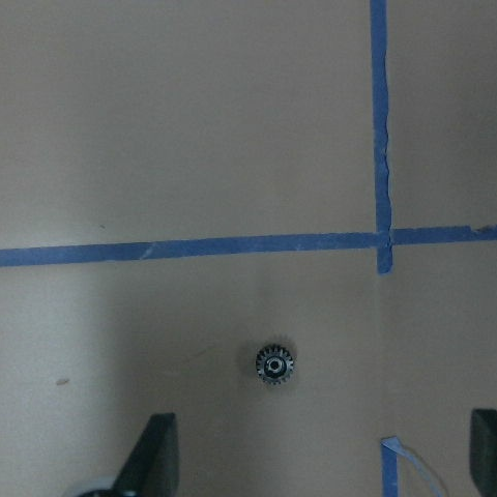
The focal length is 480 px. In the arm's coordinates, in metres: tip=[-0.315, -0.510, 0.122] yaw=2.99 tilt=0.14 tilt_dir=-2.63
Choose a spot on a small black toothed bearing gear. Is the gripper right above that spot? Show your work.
Small black toothed bearing gear: pixel (274, 362)
Spot straight below the gripper: (282, 341)
Gap right in the picture ≈ -0.005 m
Gap up in the picture ≈ -0.012 m
Picture right, in the arm's axes = (cos(yaw), sin(yaw)) = (cos(2.99), sin(2.99)) = (-0.989, 0.151)
Picture up, in the arm's axes = (-sin(yaw), cos(yaw)) = (-0.151, -0.989)
Move = gap right · picture right + gap up · picture up = -0.005 · (-0.989, 0.151) + (-0.012) · (-0.151, -0.989) = (0.007, 0.011) m
Target = tip + move = (-0.315, -0.510) + (0.007, 0.011) = (-0.308, -0.499) m
Distance to move = √(0.007² + 0.011²) = 0.013 m
Lined up (within 0.02 m)? 0.013 < 0.02, so yes
